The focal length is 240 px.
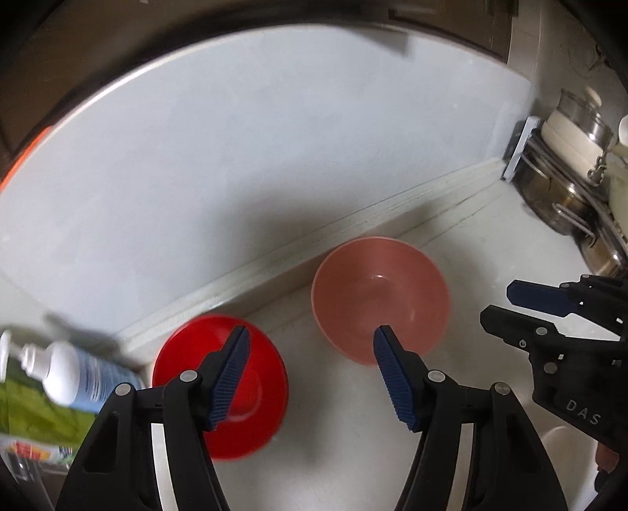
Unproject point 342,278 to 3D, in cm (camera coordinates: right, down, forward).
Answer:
(3.1, 1.1, 24.5)

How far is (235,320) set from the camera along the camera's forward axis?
0.653ft

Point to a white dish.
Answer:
(565, 451)

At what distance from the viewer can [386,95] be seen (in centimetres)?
15.5

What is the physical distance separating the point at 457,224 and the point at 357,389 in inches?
10.94

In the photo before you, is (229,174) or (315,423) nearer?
(229,174)

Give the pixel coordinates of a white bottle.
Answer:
[66,373]

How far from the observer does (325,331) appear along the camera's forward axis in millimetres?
197

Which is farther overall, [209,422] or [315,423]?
[315,423]

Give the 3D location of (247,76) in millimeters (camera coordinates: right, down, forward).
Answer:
(-38, -112, 106)

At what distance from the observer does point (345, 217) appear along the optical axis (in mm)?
253

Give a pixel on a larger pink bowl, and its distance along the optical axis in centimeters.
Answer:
[380,298], 25.1 centimeters

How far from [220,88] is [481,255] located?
0.357 m

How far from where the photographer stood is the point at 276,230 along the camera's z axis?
0.219 meters

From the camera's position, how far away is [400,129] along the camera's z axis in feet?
0.630

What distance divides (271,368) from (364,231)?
17.5cm

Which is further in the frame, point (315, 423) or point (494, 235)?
point (494, 235)

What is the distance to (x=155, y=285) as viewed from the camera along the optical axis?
0.187 m

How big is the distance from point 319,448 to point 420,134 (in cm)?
33.0

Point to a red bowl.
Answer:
[238, 398]

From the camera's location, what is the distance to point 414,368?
0.078 meters
